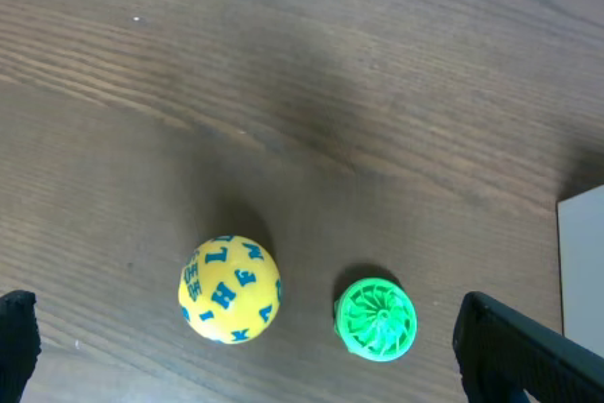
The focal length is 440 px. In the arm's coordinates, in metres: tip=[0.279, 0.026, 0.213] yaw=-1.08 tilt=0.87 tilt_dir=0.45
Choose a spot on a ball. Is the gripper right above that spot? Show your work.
Ball: at (229, 290)
Spot straight below the gripper: (224, 337)
Gap right in the picture ~ 0.003 m
Gap up in the picture ~ 0.025 m
Picture right, in the arm's axes = (cos(yaw), sin(yaw)) = (cos(-1.08), sin(-1.08)) = (0.471, -0.882)
Picture up, in the arm's axes = (-sin(yaw), cos(yaw)) = (0.882, 0.471)
Move = gap right * picture right + gap up * picture up = 0.003 * (0.471, -0.882) + 0.025 * (0.882, 0.471) = (0.023, 0.009) m
New position = tip + move = (0.279, 0.026) + (0.023, 0.009) = (0.302, 0.035) m
Distance to move = sqrt(0.023**2 + 0.009**2) = 0.025 m
Lined up (within 0.02 m)? 0.025 >= 0.02, so no
